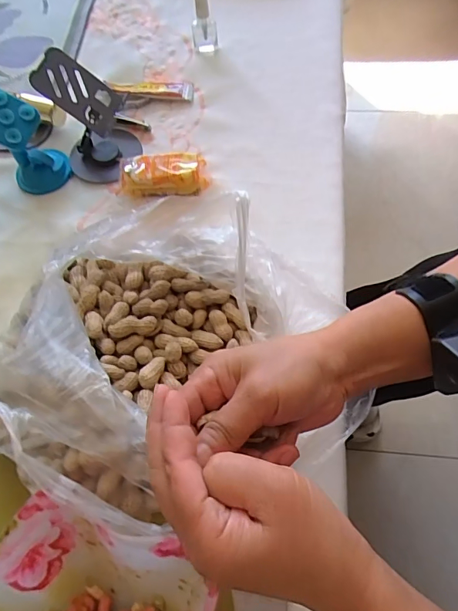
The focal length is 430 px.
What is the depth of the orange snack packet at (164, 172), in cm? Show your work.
Opposite edges: (120, 178), (208, 174)
Physical size ≈ 9.5 cm
Size in the image = √((208 - 120)² + (178 - 174)²) = 88 px
Distance = focal length · physical size / size in the image = 430 · 9.5 / 88 = 46.4 cm
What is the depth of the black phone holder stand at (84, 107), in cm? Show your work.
Opposite edges: (52, 46), (117, 181)
Physical size ≈ 15.7 cm
Size in the image = √((117 - 52)² + (181 - 46)²) = 150 px
Distance = focal length · physical size / size in the image = 430 · 15.7 / 150 = 45.0 cm
